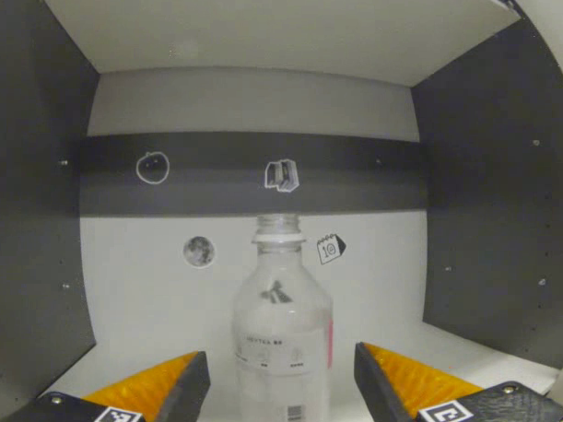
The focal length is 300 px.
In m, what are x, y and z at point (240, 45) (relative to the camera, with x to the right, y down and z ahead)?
(-0.048, -0.223, 0.296)

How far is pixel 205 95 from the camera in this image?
337 mm

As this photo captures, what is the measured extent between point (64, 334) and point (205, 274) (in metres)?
0.186

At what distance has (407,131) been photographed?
0.403 m

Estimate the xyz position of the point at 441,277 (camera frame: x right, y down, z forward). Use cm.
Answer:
(23.6, 11.2, 37.7)

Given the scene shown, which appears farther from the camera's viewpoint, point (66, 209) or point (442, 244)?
point (442, 244)

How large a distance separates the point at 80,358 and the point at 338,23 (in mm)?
516

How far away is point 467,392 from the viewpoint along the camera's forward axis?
0.084 metres

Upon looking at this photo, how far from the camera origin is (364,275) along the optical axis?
1.230ft

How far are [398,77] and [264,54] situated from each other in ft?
0.672

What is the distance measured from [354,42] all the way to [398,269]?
1.138 ft

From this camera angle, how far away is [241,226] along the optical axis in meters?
0.341

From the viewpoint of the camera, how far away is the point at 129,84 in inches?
12.34

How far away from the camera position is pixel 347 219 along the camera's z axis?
372 mm

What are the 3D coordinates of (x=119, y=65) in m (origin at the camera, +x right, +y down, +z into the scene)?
(-0.211, -0.215, 0.298)

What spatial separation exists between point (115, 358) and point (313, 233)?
0.321 m

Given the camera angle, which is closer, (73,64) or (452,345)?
(73,64)

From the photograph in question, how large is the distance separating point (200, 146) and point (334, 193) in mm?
179

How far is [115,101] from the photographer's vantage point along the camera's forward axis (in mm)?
309

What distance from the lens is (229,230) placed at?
0.338 m
